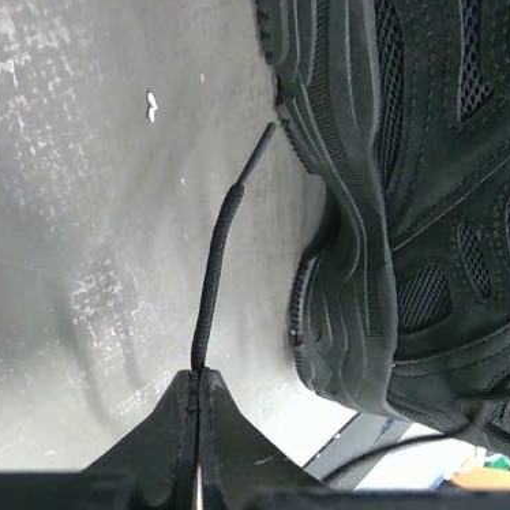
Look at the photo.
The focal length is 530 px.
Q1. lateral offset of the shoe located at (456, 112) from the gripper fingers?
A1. right by 6.0 centimetres

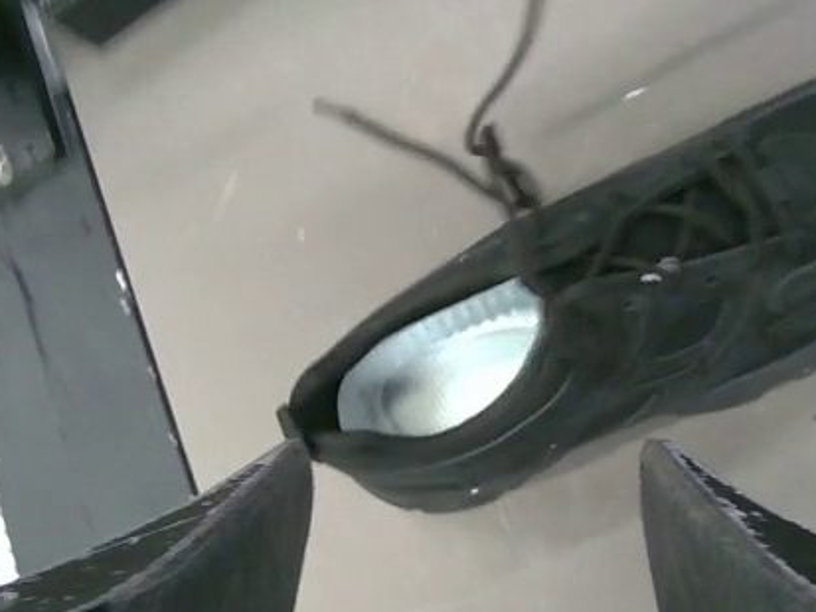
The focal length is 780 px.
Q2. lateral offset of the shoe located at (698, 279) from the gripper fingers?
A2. right by 7.1 centimetres

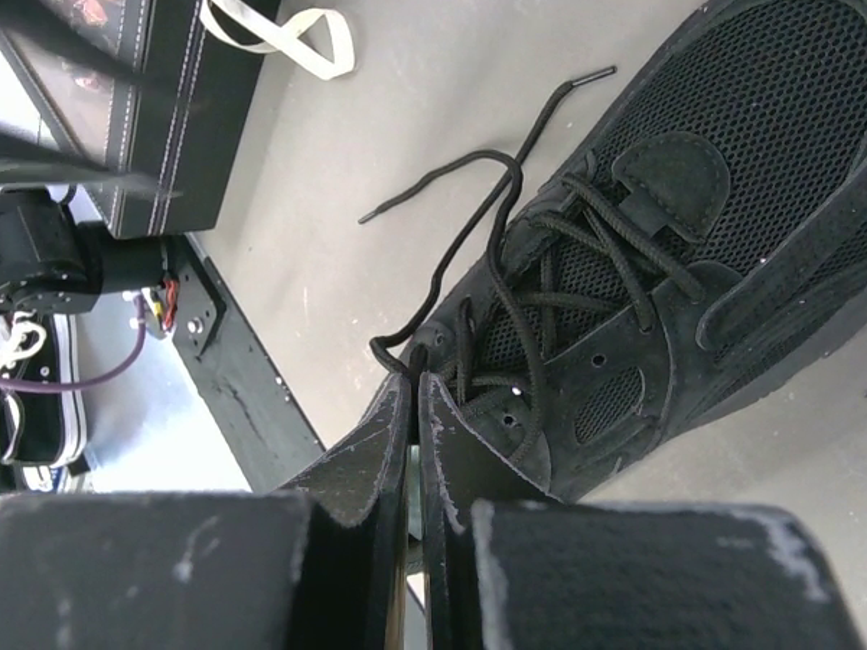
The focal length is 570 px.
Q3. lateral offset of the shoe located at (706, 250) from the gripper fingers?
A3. right by 7.4 centimetres

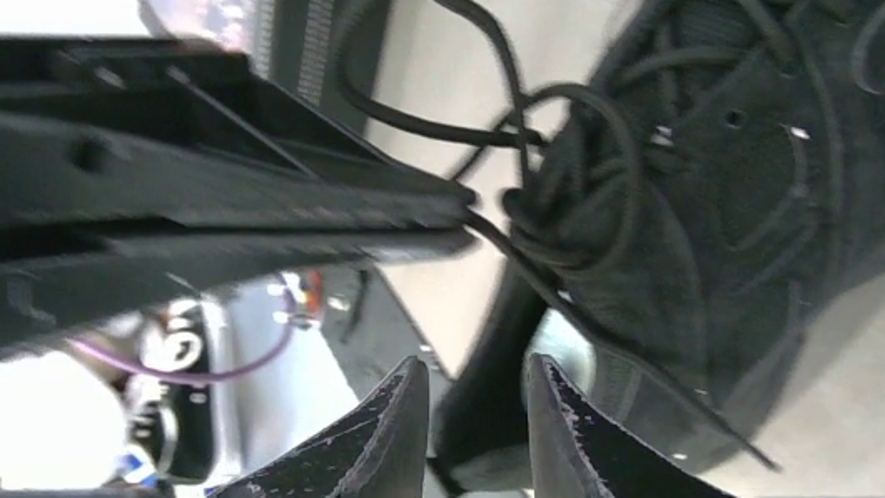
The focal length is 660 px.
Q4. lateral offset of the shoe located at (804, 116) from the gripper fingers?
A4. right by 7.5 centimetres

